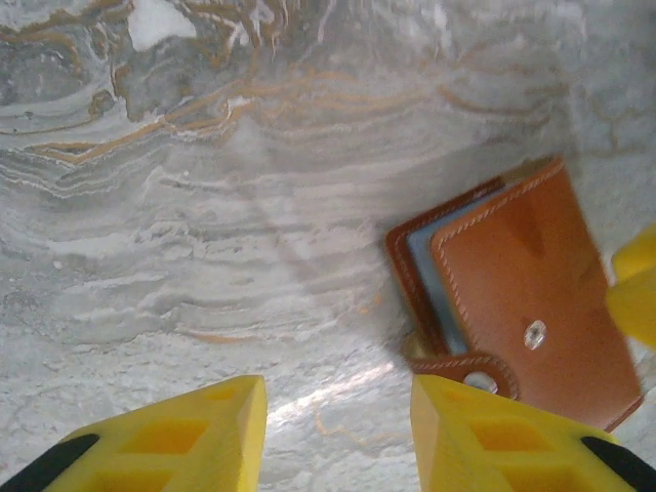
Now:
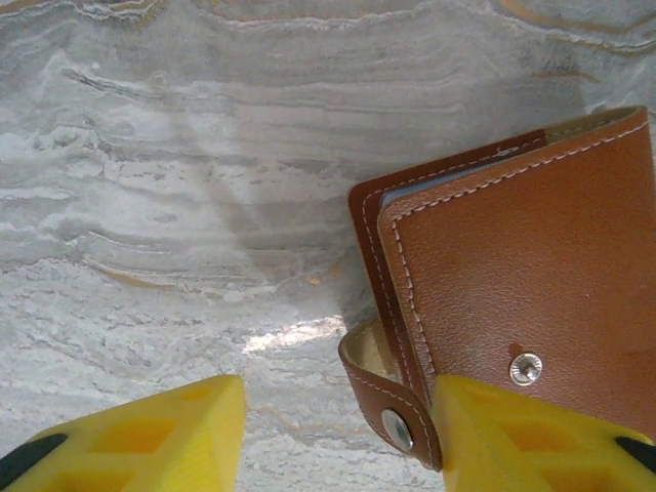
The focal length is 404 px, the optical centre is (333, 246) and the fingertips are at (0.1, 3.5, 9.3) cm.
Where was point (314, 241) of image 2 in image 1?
[360, 279]
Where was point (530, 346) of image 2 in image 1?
[532, 320]
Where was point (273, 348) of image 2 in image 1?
[338, 374]
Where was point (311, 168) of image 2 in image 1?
[351, 225]
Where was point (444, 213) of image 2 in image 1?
[466, 237]
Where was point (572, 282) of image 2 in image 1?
[547, 271]
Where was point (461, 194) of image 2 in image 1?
[473, 222]
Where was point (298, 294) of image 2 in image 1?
[353, 324]
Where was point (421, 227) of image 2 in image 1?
[455, 245]
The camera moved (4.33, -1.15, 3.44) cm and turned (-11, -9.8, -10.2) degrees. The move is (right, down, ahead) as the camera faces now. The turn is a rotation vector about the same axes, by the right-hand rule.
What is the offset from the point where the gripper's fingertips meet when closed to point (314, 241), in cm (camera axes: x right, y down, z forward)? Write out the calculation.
Match in image 1: (360, 279)
Lens distortion: small
Without the rotation = (360, 279) rotated by (11, 9.8, 10.2) degrees = (431, 212)
Shift in x = 431 - 314 = 117 px
Pixels from centre = 431 - 333 = 98 px
Depth = (focal length * move right - pixels from centre * move ahead) / shift = (404 * 4.33 - 98 * 3.44) / 117 = (1749.32 - 337.12) / 117 = 1412.2 / 117 = 12.1 cm
Right of the camera = (x - centre x) * depth / focal length = (314 - 333) * 12.1 / 404 = -0.6 cm
Down from the camera = (y - centre y) * depth / focal length = (241 - 246) * 12.1 / 404 = -0.1 cm
Offset = (right, down, depth) - fingertips = (-0.6, -0.1, 12.1) - (0.1, 3.5, 9.3) = (-0.7, -3.6, 2.8) cm
Between the fingers? no
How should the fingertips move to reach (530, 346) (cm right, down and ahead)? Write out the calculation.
Match in image 1: (532, 320)
Lens distortion: small
Without the rotation = (532, 320) rotated by (11, 9.8, 10.2) degrees = (608, 288)
Shift in x = 608 - 530 = 78 px
Pixels from centre = 608 - 333 = 275 px
Depth = (focal length * move right - pixels from centre * move ahead) / shift = (404 * 4.33 - 275 * 3.44) / 78 = (1749.32 - 946) / 78 = 803.32 / 78 = 10.3 cm
Right of the camera = (x - centre x) * depth / focal length = (530 - 333) * 10.3 / 404 = 5.0 cm
Down from the camera = (y - centre y) * depth / focal length = (346 - 246) * 10.3 / 404 = 2.5 cm
Offset = (right, down, depth) - fingertips = (5.0, 2.5, 10.3) - (0.1, 3.5, 9.3) = (4.9, -1.0, 1.0) cm
Between the fingers? maybe
